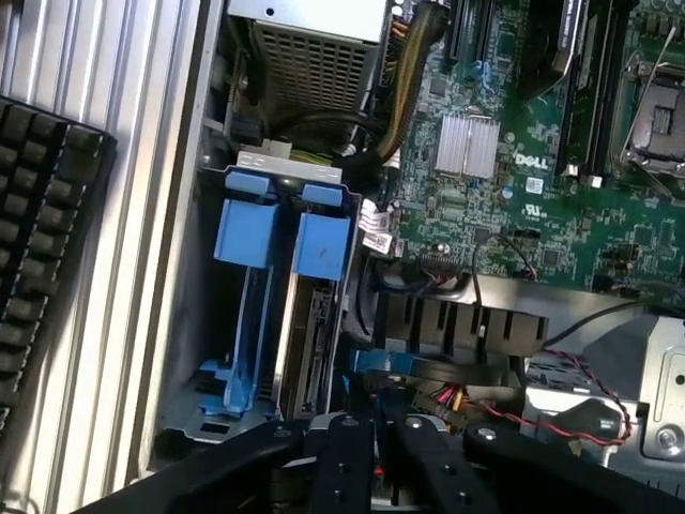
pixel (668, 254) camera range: 0.335 meters
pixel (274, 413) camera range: 0.208 meters
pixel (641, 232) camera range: 0.333 meters
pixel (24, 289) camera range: 0.293 meters
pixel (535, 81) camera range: 0.282 meters
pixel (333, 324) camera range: 0.188 meters
